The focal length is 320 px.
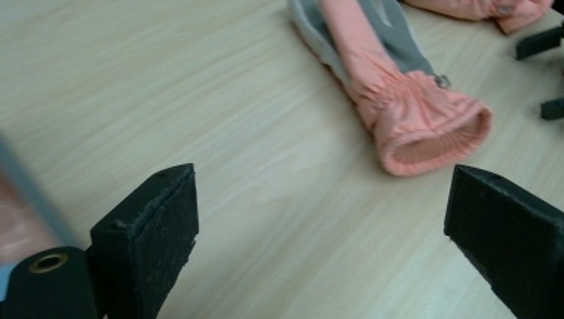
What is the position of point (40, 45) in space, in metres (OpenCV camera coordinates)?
(-0.197, -0.093, 0.269)

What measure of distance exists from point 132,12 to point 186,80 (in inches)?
3.82

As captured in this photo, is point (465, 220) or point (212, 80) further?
point (212, 80)

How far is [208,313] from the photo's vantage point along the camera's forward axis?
0.188m

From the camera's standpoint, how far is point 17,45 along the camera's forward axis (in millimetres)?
266

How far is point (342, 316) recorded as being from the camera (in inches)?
7.72

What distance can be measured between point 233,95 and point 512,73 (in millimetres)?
300

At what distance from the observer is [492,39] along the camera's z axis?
362mm

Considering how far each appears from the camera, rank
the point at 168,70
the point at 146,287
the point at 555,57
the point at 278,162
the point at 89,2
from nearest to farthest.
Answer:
the point at 146,287 < the point at 278,162 < the point at 168,70 < the point at 89,2 < the point at 555,57

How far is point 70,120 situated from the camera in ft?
0.782

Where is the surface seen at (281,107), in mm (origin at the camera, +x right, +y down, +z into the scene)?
(0, -43, 269)

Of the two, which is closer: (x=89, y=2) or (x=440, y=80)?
(x=440, y=80)

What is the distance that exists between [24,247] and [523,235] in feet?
0.788

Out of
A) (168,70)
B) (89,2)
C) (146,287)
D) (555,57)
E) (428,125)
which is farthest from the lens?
(555,57)

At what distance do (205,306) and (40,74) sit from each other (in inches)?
8.56

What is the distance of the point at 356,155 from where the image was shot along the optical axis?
0.838 feet

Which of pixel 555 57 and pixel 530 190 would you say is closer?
pixel 530 190

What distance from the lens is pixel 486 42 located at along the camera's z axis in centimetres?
35.7

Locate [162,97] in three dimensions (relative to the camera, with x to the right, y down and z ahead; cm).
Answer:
(-9.4, -4.9, 25.9)

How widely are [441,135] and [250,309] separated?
0.166 meters

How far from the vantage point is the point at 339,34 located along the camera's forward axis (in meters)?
0.256

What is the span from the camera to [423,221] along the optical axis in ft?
0.768

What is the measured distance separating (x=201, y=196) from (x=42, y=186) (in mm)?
101
